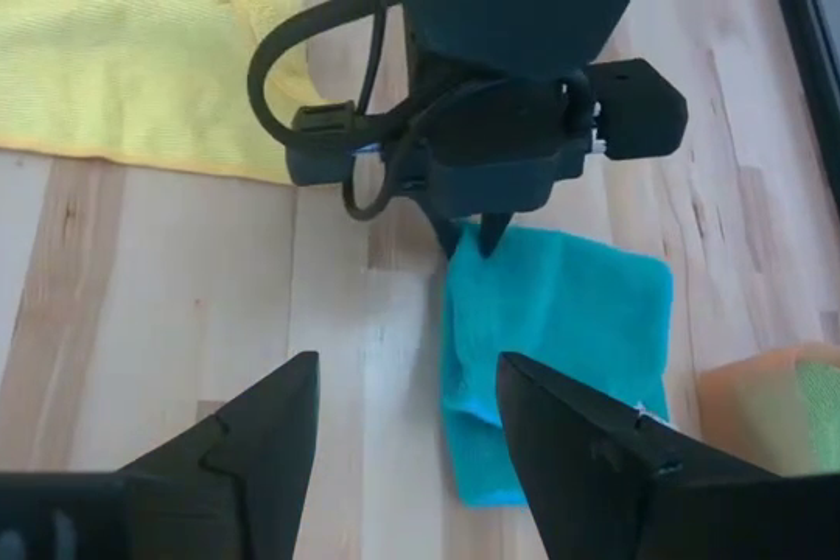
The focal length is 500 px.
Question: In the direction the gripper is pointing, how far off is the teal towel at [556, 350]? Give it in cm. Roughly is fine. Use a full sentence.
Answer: Projected onto the approach axis, the distance from the fingertips to the teal towel at [556, 350] comes to 17 centimetres.

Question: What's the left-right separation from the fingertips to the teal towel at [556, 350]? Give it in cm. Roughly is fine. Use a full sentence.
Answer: The side-to-side move that centers the gripper on the teal towel at [556, 350] is 10 centimetres right.

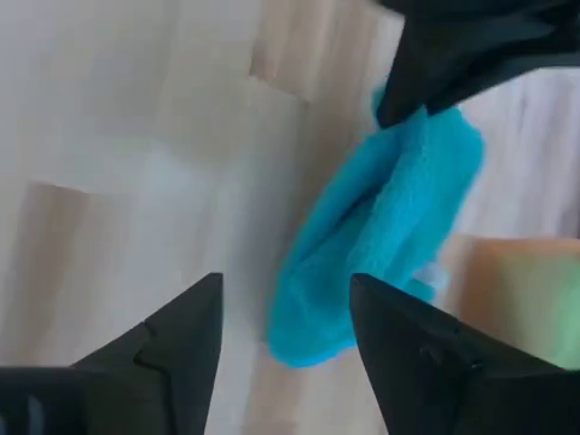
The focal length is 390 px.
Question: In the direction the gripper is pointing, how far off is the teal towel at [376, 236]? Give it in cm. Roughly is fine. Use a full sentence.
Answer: Projected onto the approach axis, the distance from the fingertips to the teal towel at [376, 236] comes to 5 centimetres.

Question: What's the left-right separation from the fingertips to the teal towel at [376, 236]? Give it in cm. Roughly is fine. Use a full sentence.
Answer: The side-to-side move that centers the gripper on the teal towel at [376, 236] is 4 centimetres right.

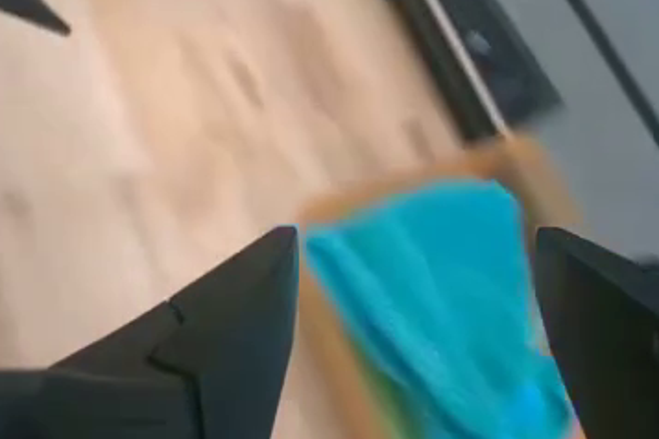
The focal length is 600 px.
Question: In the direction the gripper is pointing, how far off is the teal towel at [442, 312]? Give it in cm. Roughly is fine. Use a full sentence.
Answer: Projected onto the approach axis, the distance from the fingertips to the teal towel at [442, 312] comes to 17 centimetres.

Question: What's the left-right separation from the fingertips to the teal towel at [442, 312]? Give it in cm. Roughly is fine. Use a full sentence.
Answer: The side-to-side move that centers the gripper on the teal towel at [442, 312] is 3 centimetres right.

